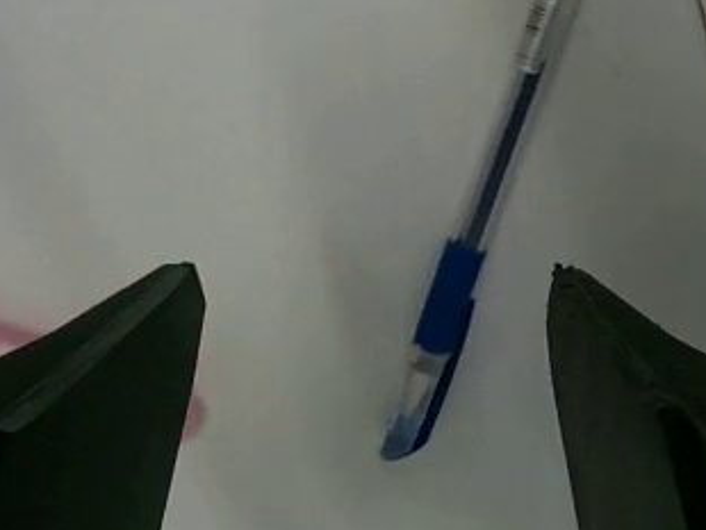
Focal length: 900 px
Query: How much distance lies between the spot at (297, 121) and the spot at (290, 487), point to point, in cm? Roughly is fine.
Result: 11cm
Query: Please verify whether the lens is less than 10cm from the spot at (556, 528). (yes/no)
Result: No.
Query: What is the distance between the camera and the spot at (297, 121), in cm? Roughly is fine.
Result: 21cm.
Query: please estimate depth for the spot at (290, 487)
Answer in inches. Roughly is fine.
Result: 10in.
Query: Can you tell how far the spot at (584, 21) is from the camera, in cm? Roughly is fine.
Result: Approximately 20cm.
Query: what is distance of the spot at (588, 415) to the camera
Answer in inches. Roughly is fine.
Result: 5in, roughly.
